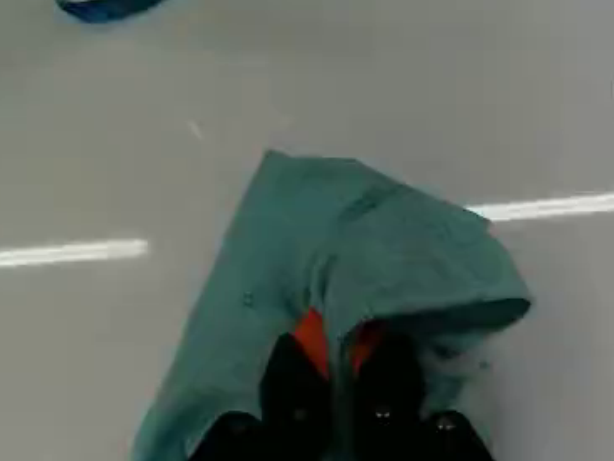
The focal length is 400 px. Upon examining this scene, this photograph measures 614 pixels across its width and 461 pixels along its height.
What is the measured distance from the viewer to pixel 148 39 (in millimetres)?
359

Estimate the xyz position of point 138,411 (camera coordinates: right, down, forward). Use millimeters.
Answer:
(-98, 107, 237)

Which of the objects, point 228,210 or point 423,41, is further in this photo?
point 423,41

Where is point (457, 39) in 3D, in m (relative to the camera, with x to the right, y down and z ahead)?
(0.123, -0.156, 0.327)

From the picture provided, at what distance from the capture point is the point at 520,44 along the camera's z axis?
12.55 inches

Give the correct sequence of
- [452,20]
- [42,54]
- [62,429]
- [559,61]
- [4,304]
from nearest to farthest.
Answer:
[62,429]
[4,304]
[559,61]
[452,20]
[42,54]

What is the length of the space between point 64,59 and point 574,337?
43.9cm

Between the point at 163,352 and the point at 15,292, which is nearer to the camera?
the point at 163,352

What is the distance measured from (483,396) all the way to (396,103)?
0.215 meters

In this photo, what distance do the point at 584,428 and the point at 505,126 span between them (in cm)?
20.6

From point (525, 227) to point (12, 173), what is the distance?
37.2 cm

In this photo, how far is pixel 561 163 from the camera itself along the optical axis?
0.274 meters

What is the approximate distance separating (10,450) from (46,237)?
0.445ft

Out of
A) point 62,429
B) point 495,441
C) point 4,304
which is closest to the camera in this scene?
point 495,441

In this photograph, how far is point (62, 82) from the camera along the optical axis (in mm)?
349

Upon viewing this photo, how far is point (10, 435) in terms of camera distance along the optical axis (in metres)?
0.240

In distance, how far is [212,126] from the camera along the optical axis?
1.041 feet

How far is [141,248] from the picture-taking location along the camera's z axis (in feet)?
0.923

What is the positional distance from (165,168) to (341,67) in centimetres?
15.8

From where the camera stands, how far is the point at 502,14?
1.092 ft

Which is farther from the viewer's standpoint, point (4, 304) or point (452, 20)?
point (452, 20)

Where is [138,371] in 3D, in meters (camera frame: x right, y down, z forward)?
(-0.102, 0.086, 0.247)

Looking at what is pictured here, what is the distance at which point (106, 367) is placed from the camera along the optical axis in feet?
0.822
